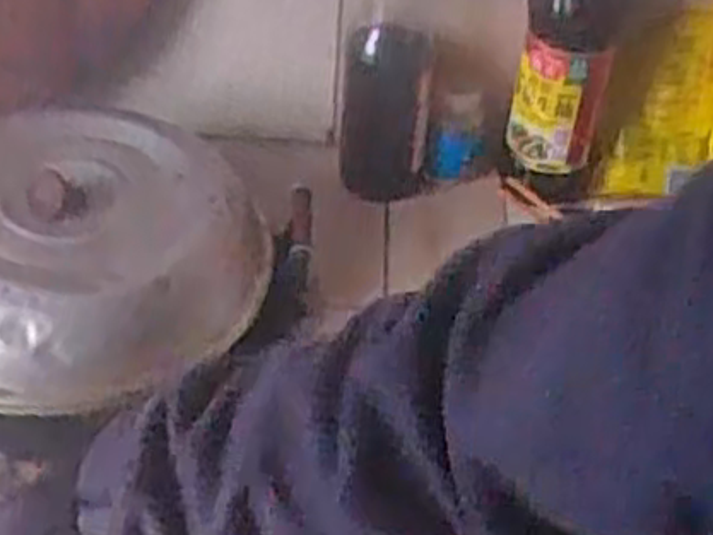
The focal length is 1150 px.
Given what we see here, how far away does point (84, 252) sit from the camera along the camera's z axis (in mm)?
761

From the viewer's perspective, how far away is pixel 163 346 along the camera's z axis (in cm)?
73.3

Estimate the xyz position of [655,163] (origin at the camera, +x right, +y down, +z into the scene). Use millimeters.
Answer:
(262, -92, 1002)

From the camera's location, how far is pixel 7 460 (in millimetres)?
733

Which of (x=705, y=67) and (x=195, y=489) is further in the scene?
(x=705, y=67)

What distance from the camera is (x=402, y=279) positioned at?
1036mm

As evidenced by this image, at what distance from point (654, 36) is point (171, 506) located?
62.5 centimetres

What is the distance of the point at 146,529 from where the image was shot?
0.47m

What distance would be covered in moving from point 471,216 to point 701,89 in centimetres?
22.4

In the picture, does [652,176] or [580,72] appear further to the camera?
[652,176]

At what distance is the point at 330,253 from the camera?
100.7cm

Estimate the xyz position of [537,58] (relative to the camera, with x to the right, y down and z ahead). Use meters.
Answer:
(0.142, -0.163, 0.895)

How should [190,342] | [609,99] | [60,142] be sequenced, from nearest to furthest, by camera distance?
[190,342] → [60,142] → [609,99]

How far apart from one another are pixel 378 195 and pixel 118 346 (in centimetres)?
32.6

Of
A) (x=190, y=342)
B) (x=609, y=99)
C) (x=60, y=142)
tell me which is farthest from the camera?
(x=609, y=99)

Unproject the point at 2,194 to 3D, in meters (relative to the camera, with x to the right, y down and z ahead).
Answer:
(-0.244, -0.051, 0.797)

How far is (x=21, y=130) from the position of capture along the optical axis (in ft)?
2.70

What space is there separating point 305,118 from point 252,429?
1.864 ft

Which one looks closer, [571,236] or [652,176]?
[571,236]

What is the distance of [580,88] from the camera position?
0.91 meters

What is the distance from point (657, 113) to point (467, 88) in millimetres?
170

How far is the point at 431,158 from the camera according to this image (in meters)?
0.97

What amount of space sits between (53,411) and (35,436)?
2.0 cm
